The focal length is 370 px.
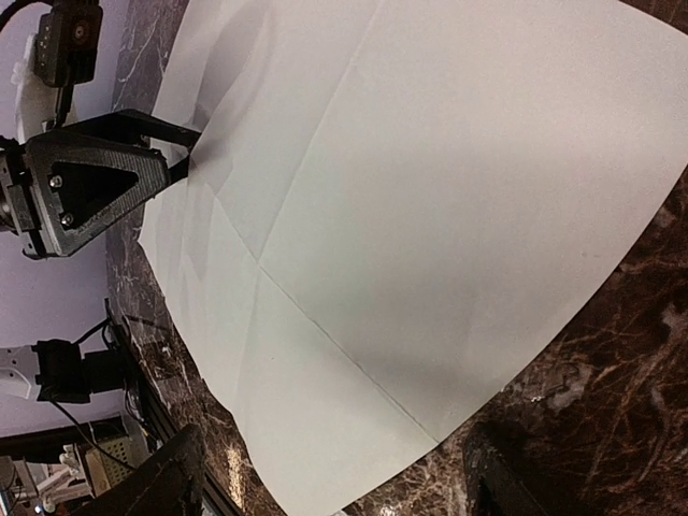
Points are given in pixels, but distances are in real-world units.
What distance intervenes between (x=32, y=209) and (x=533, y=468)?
236mm

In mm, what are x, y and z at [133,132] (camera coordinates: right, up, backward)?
(-127, 80, -202)

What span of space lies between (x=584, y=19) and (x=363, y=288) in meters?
0.10

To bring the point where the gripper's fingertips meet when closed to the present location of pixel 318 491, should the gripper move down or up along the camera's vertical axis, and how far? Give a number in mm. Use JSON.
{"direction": "down", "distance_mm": 60}

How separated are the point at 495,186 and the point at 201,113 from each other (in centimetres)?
19.8

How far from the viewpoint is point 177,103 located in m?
0.25

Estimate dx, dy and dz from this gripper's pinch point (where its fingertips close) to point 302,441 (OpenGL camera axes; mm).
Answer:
(-15, -33, -64)

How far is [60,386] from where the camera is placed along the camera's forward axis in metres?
0.38

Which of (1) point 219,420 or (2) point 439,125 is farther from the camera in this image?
(1) point 219,420

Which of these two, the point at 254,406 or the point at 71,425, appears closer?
the point at 254,406

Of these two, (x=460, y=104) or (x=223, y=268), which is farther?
(x=223, y=268)

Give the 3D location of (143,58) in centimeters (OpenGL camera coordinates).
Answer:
(-22.7, 23.9, -35.5)

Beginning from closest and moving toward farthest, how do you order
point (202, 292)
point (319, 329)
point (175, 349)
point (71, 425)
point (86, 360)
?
1. point (319, 329)
2. point (202, 292)
3. point (175, 349)
4. point (86, 360)
5. point (71, 425)

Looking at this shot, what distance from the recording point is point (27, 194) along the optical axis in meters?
0.15

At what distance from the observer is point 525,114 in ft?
0.26

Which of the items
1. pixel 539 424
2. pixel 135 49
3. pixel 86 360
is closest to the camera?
pixel 539 424

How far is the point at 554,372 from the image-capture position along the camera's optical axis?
0.254 feet

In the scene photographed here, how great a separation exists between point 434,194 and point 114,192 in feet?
0.54

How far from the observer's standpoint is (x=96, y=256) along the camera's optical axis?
1.987 ft

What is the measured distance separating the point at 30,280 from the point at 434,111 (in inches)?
28.72

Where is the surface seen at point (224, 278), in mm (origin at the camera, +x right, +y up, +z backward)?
(-62, -11, -202)

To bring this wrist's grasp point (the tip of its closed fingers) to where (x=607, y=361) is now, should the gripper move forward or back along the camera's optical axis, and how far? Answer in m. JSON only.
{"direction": "back", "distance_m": 0.027}

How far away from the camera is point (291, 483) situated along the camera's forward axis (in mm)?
169

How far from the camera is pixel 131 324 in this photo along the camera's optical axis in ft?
1.42

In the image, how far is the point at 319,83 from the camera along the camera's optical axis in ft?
0.43

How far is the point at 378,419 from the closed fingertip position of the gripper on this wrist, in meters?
0.03

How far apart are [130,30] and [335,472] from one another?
0.64 metres
